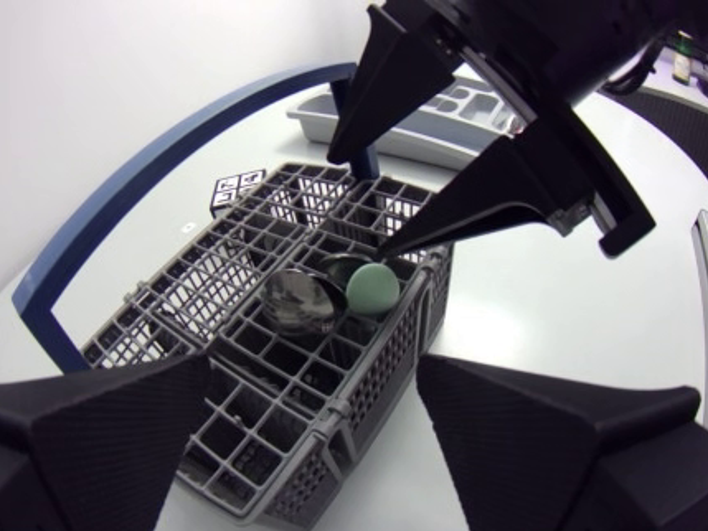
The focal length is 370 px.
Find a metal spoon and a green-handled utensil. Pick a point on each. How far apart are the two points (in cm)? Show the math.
Metal spoon: at (301, 300), depth ≈ 16.0 cm
Green-handled utensil: at (372, 289), depth ≈ 16.2 cm
Difference across the image ≈ 3.1 cm
Depth difference = 16.2 - 16.0 = 0.2 cm
Straight-line distance = √(difference across the image² + depth difference²) = √(3.1² + 0.2²) = 3.1 cm
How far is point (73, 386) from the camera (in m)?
0.06
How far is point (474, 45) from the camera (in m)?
0.11
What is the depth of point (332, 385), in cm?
16.2
